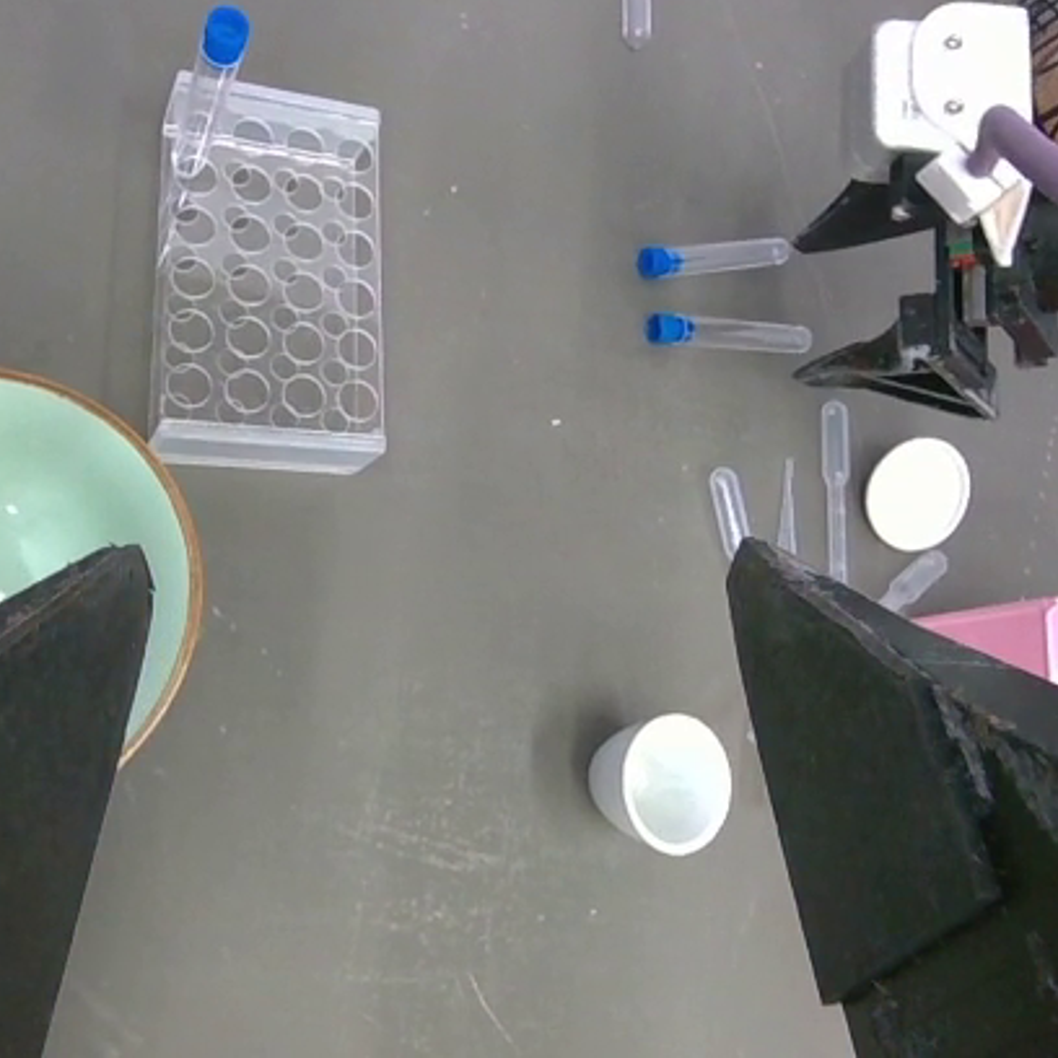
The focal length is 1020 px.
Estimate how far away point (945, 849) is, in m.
0.084
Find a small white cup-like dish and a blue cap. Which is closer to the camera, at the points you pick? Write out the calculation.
Small white cup-like dish: at (659, 779), depth: about 37.2 cm
Blue cap: at (226, 27), depth: about 30.1 cm
Comparison: 30.1 < 37.2
Answer: blue cap
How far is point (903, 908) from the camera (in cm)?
9.2
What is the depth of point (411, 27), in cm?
43.9
